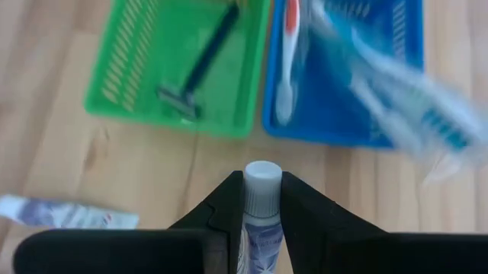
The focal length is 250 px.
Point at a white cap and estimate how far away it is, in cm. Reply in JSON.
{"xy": [263, 173], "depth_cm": 9.3}
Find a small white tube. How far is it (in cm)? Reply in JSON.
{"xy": [34, 212], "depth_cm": 18.1}
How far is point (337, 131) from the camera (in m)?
0.22
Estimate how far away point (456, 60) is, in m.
0.24
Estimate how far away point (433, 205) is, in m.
0.22
